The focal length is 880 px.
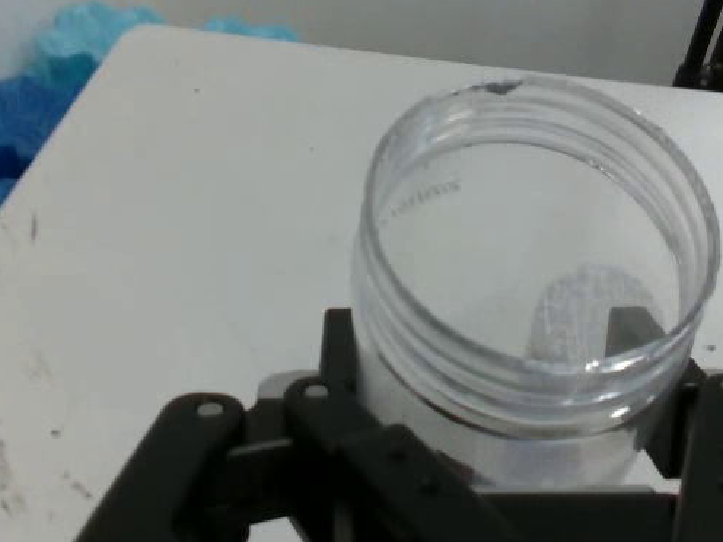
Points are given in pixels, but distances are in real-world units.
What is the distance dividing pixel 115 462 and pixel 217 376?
0.08 m

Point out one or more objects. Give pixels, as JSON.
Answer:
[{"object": "jar", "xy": [541, 297]}]

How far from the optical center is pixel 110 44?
92.0 cm

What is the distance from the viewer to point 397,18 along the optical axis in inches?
44.47

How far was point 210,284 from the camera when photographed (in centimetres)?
60.6

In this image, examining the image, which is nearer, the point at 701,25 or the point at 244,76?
the point at 244,76

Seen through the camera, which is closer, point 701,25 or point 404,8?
point 701,25

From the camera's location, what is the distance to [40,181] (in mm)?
677

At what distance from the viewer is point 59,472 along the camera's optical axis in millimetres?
505

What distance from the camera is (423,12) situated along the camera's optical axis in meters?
1.12

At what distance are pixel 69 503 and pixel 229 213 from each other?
24.7 centimetres

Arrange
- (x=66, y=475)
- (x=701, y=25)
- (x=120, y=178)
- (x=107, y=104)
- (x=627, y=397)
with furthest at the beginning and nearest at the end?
(x=701, y=25), (x=107, y=104), (x=120, y=178), (x=66, y=475), (x=627, y=397)

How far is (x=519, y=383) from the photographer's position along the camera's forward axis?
141mm

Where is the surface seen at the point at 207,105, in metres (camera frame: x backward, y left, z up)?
(-0.750, 0.132, 0.142)

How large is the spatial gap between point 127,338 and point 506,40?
0.75m

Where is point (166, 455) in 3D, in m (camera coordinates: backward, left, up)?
(-0.126, 0.028, -0.026)

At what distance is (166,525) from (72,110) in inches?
27.12

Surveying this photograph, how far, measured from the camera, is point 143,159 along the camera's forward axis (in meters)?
0.70
